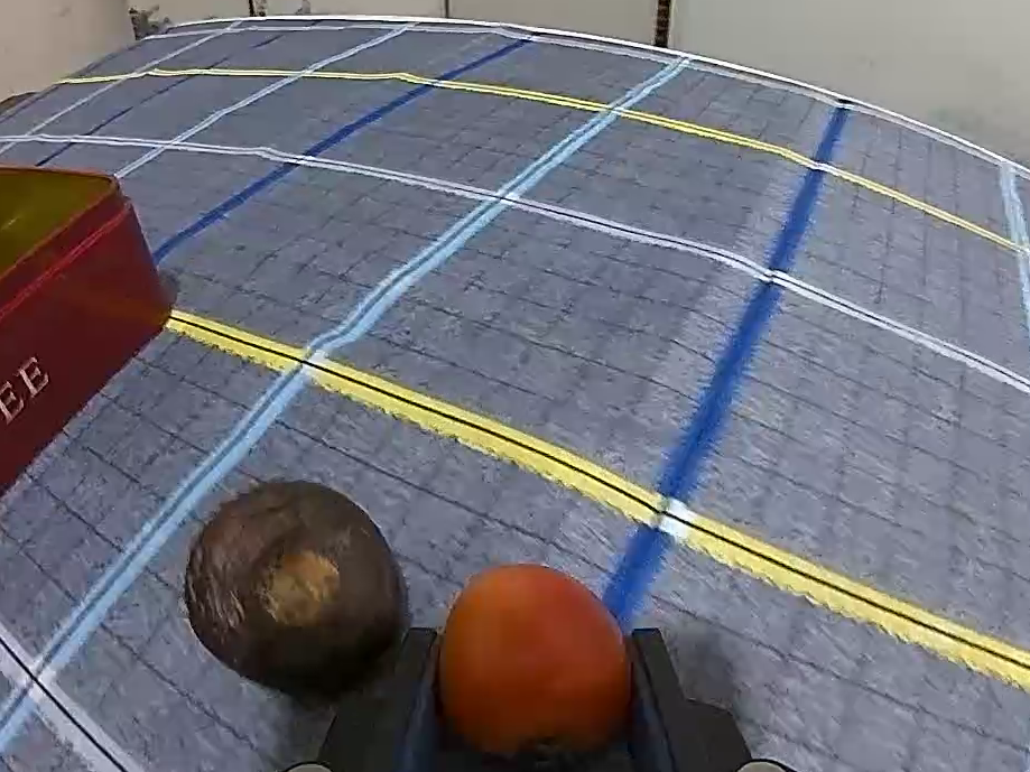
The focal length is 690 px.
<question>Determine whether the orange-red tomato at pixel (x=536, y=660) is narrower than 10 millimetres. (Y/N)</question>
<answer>N</answer>
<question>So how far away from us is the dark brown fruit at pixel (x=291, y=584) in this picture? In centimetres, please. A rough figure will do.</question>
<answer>11 centimetres</answer>
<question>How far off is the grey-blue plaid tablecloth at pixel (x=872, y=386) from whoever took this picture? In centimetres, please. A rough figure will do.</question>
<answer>18 centimetres</answer>
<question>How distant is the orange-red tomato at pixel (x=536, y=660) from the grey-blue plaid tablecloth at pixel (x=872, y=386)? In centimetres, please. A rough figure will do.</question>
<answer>14 centimetres</answer>
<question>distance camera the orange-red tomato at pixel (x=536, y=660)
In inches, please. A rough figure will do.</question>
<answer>4 inches</answer>
